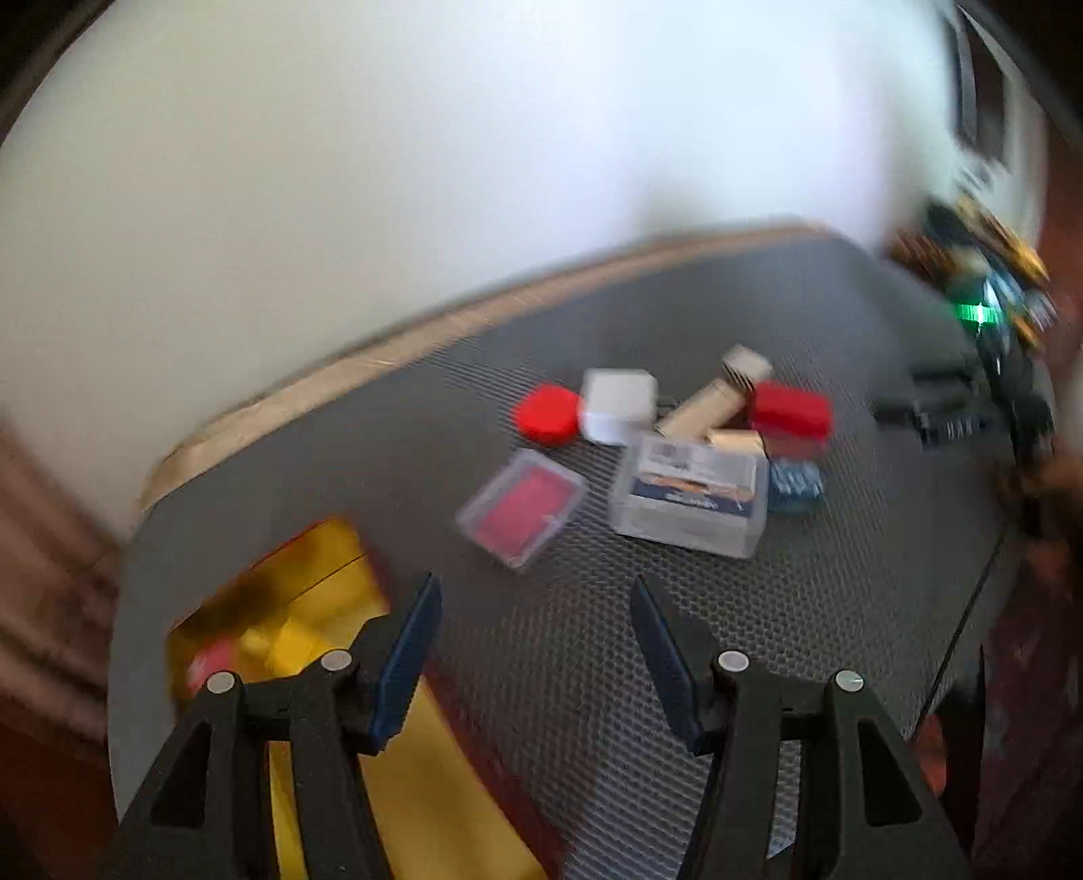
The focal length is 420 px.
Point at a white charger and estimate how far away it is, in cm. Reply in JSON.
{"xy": [618, 401], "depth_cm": 28.1}
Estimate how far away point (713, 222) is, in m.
0.502
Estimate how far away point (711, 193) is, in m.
0.463
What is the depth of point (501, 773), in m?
0.175
